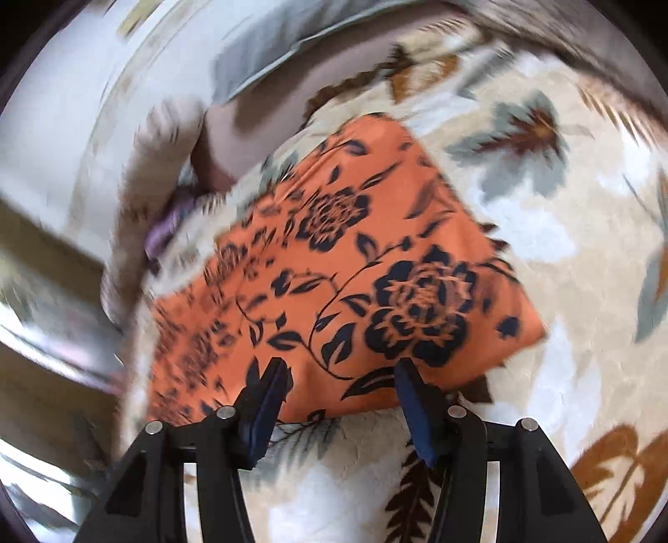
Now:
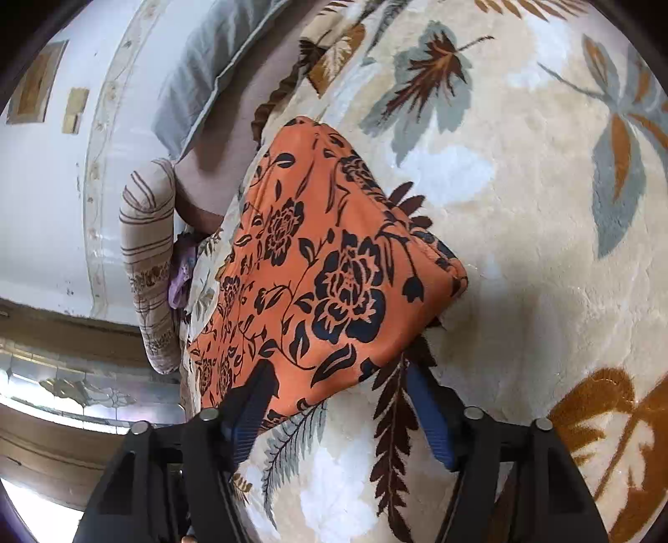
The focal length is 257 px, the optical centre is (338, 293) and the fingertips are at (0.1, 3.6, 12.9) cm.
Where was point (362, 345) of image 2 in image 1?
[426, 368]
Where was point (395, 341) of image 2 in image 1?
[468, 372]
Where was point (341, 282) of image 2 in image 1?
[412, 295]
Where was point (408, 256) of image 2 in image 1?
[514, 296]
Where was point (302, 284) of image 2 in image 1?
[355, 282]
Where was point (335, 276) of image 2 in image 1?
[404, 287]
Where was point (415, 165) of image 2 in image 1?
[503, 212]
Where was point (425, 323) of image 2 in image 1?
[496, 361]
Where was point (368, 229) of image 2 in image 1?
[470, 255]
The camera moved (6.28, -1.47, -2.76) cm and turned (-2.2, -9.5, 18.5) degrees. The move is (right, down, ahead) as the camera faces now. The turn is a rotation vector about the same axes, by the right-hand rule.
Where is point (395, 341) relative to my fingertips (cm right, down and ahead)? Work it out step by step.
In image 1: (468, 372)
Lens distortion: too large to triangulate
Depth by eye ≈ 12.8 cm
Right of the camera = (x − centre x) × depth / focal length = (395 − 338) × 12.8 / 257 = 2.8 cm
Down from the camera = (y − centre y) × depth / focal length = (341 − 293) × 12.8 / 257 = 2.4 cm
From the fingertips = (right, down, depth) − fingertips = (2.8, 2.4, 12.8) − (0.1, 3.6, 12.9) = (2.7, -1.2, -0.1) cm
Between the fingers? maybe
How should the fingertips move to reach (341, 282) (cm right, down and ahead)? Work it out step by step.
In image 1: (412, 295)
Lens distortion: small
Corrected for the turn = (412, 295) rotated by (2.2, 9.5, -18.5) degrees = (455, 253)
Shift in x = 455 − 341 = 114 px
Pixels from centre = 455 − 338 = 117 px
Depth = (focal length × move right − pixels from centre × move ahead) / shift = (257 × 6.28 − 117 × (-2.76)) / 114 = (1613.96 − (-322.92)) / 114 = 1936.88 / 114 = 17.0 cm
Right of the camera = (x − centre x) × depth / focal length = (341 − 338) × 17.0 / 257 = 0.2 cm
Down from the camera = (y − centre y) × depth / focal length = (282 − 293) × 17.0 / 257 = -0.7 cm
From the fingertips = (right, down, depth) − fingertips = (0.2, -0.7, 17.0) − (0.1, 3.6, 12.9) = (0.1, -4.3, 4.1) cm
Between the fingers? no
